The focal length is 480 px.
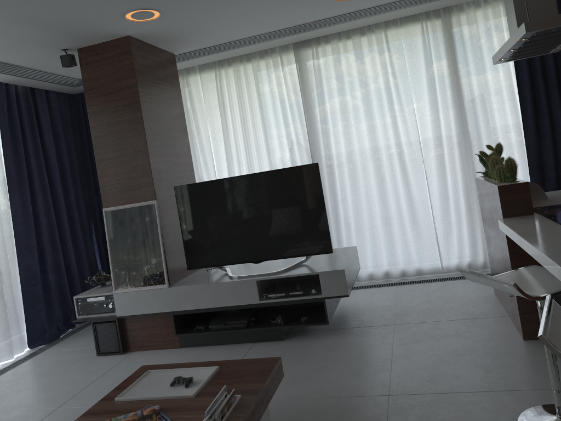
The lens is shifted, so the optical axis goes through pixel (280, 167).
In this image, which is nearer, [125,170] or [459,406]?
[459,406]

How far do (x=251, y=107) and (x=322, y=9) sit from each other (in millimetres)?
1499

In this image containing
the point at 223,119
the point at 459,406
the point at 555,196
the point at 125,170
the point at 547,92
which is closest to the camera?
the point at 459,406

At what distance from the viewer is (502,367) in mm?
2676

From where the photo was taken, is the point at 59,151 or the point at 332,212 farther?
the point at 59,151

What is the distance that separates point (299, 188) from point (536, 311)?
177 cm

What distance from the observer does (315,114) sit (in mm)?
5059

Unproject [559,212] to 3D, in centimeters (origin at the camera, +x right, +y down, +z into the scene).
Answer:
(163, 27, 283)

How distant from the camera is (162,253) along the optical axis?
3.85 metres

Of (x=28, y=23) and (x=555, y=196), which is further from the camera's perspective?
(x=555, y=196)

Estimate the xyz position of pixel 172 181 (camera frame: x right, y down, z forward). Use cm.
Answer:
(-94, 12, 422)

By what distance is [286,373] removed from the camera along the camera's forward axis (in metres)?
3.08

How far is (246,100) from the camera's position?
5.28 m

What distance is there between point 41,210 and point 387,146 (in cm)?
356

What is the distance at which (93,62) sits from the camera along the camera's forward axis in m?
3.99

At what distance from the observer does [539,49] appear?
10.8ft

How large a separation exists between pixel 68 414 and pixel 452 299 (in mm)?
2939

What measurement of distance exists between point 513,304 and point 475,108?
214 cm

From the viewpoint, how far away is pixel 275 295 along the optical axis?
3611 mm

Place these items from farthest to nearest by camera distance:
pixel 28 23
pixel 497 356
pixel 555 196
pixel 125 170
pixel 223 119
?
pixel 223 119, pixel 125 170, pixel 555 196, pixel 28 23, pixel 497 356

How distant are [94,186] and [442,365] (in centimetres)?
431

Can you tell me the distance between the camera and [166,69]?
4.44 meters

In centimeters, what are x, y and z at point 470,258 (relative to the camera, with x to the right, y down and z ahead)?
(185, 89, 472)
